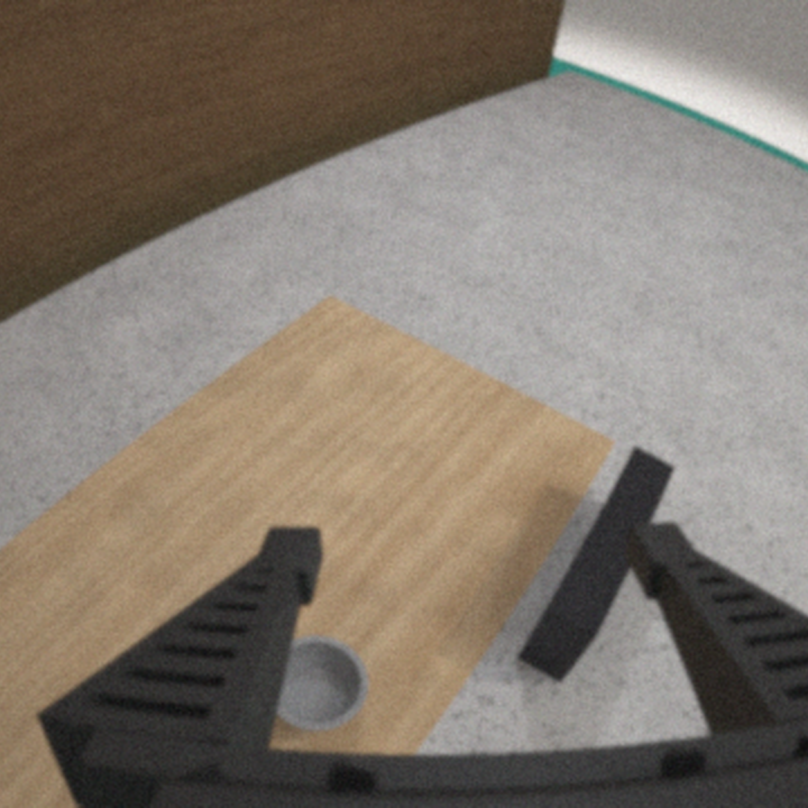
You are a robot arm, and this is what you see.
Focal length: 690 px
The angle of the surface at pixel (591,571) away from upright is 90°.
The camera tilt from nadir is 46°.
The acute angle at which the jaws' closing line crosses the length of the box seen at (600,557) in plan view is 58°.
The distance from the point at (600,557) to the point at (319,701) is 18.6 cm.
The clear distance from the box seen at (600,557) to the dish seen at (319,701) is 9.7 cm.
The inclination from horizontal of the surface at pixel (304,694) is 0°.
